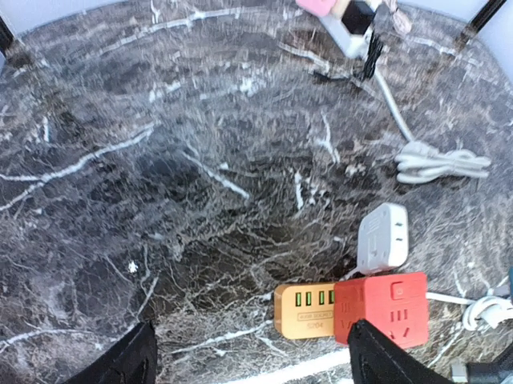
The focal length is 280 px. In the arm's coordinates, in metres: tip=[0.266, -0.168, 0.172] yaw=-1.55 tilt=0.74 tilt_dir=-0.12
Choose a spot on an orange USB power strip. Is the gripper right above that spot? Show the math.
Orange USB power strip: pixel (303, 306)
Going straight down, the gripper lands at: (233, 302)
Error right in the image ≈ 0.059 m
Error up in the image ≈ -0.003 m
Image right, in the arm's axes = (cos(yaw), sin(yaw)) = (cos(-1.55), sin(-1.55)) = (0.021, -1.000)
Image up, in the arm's axes = (-sin(yaw), cos(yaw)) = (1.000, 0.021)
Move = error right * image right + error up * image up = 0.059 * (0.021, -1.000) + (-0.003) * (1.000, 0.021) = (-0.002, -0.059) m
Goal = tip + move = (0.266, -0.168) + (-0.002, -0.059) = (0.264, -0.227) m
Length of the move = sqrt((-0.002)^2 + (-0.059)^2) = 0.059 m
Lined up (within 0.02 m)? 0.059 >= 0.02, so no
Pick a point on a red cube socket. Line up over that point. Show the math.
Red cube socket: pixel (393, 302)
Going straight down, the gripper lands at: (233, 302)
Error right in the image ≈ 0.111 m
Error up in the image ≈ -0.001 m
Image right, in the arm's axes = (cos(yaw), sin(yaw)) = (cos(-1.55), sin(-1.55)) = (0.021, -1.000)
Image up, in the arm's axes = (-sin(yaw), cos(yaw)) = (1.000, 0.021)
Move = error right * image right + error up * image up = 0.111 * (0.021, -1.000) + (-0.001) * (1.000, 0.021) = (0.001, -0.111) m
Goal = tip + move = (0.266, -0.168) + (0.001, -0.111) = (0.267, -0.279) m
Length of the move = sqrt(0.001^2 + (-0.111)^2) = 0.111 m
Lined up already (within 0.02 m)? 0.111 >= 0.02, so no
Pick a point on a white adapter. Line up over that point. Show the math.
White adapter: pixel (383, 228)
Going straight down, the gripper lands at: (233, 302)
Error right in the image ≈ 0.121 m
Error up in the image ≈ 0.058 m
Image right, in the arm's axes = (cos(yaw), sin(yaw)) = (cos(-1.55), sin(-1.55)) = (0.021, -1.000)
Image up, in the arm's axes = (-sin(yaw), cos(yaw)) = (1.000, 0.021)
Move = error right * image right + error up * image up = 0.121 * (0.021, -1.000) + 0.058 * (1.000, 0.021) = (0.061, -0.120) m
Goal = tip + move = (0.266, -0.168) + (0.061, -0.120) = (0.327, -0.288) m
Length of the move = sqrt(0.061^2 + (-0.120)^2) = 0.135 m
Lined up already (within 0.02 m)? 0.135 >= 0.02, so no
